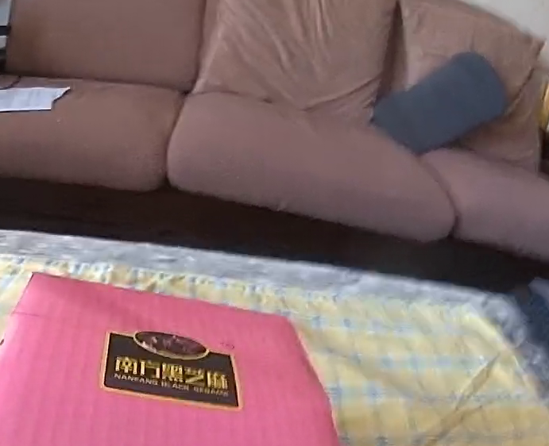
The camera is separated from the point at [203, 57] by 1370 mm.
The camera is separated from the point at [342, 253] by 1055 mm.
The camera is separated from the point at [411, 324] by 477 mm.
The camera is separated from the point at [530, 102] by 1514 mm.
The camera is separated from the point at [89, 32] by 1329 mm.
